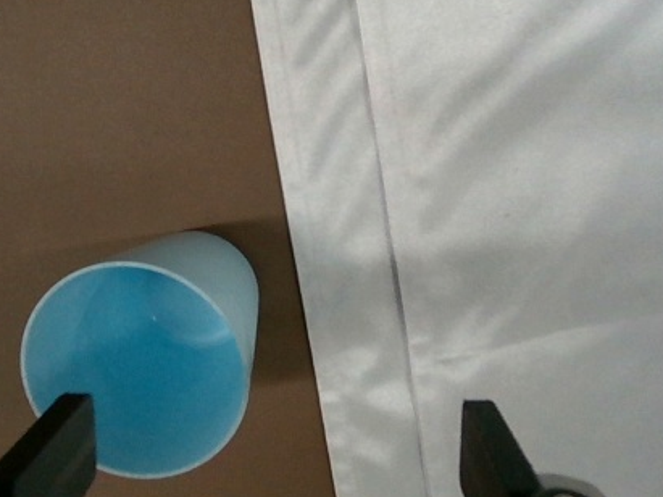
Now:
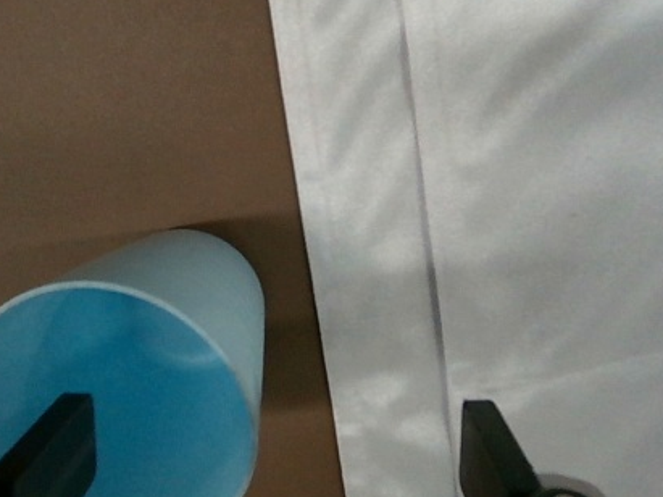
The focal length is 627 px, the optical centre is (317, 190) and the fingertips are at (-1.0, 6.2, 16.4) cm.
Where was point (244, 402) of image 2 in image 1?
[241, 367]
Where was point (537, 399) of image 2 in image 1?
[484, 367]
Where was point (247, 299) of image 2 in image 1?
[243, 283]
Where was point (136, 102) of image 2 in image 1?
[154, 130]
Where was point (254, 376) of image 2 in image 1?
[248, 350]
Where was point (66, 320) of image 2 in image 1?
[102, 297]
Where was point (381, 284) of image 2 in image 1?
[353, 274]
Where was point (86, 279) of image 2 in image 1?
[123, 258]
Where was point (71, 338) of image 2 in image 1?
[105, 312]
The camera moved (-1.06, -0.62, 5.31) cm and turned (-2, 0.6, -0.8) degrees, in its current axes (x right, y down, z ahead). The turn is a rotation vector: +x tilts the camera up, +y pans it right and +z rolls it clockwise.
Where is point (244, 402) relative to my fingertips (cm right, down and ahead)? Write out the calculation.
In image 1: (241, 367)
Lens distortion: small
With the camera's turn undone = (241, 367) rotated by (2, -0.6, 0.8) degrees = (233, 343)
Parallax in y = 343 - 402 = -59 px
Pixels from centre = 343 - 190 = 153 px
Depth = (focal length * move down - pixels from centre * move ahead) / parallax = (627 * (-0.62) - 153 * 5.31) / (-59) = (-388.74 - 812.43) / (-59) = -1201.17 / (-59) = 20.4 cm
Right of the camera = (x - centre x) * depth / focal length = (244 - 317) * 20.4 / 627 = -2.4 cm
Down from the camera = (y - centre y) * depth / focal length = (402 - 190) * 20.4 / 627 = 6.9 cm
Offset = (right, down, depth) - fingertips = (-2.4, 6.9, 20.4) - (-1.0, 6.2, 16.4) = (-1.4, 0.7, 4.0) cm
Between the fingers? no
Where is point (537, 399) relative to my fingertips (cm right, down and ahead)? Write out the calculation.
In image 1: (484, 367)
Lens distortion: small
With the camera's turn undone = (484, 367) rotated by (2, -0.6, 0.8) degrees = (473, 345)
Parallax in x = 473 - 537 = -64 px
Pixels from centre = 473 - 317 = 156 px
Depth = (focal length * move right - pixels from centre * move ahead) / parallax = (627 * (-1.06) - 156 * 5.31) / (-64) = (-664.62 - 828.36) / (-64) = -1492.98 / (-64) = 23.3 cm
Right of the camera = (x - centre x) * depth / focal length = (537 - 317) * 23.3 / 627 = 8.2 cm
Down from the camera = (y - centre y) * depth / focal length = (399 - 190) * 23.3 / 627 = 7.8 cm
Offset = (right, down, depth) - fingertips = (8.2, 7.8, 23.3) - (-1.0, 6.2, 16.4) = (9.2, 1.6, 6.9) cm
Between the fingers? no
